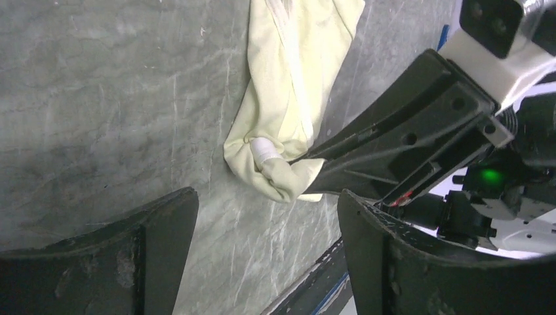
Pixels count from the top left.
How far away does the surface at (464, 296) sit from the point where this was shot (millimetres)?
52 millimeters.
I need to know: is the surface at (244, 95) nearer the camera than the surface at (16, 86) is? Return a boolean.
False
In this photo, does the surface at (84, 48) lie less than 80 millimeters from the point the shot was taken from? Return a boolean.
False
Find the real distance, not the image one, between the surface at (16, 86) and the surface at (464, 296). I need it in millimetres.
133 millimeters.
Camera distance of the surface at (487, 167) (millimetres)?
265 millimeters.
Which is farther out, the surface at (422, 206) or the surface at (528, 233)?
The surface at (422, 206).
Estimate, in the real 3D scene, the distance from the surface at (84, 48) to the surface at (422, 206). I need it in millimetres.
510 millimeters.
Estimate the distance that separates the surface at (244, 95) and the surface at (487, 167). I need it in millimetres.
243 millimeters.
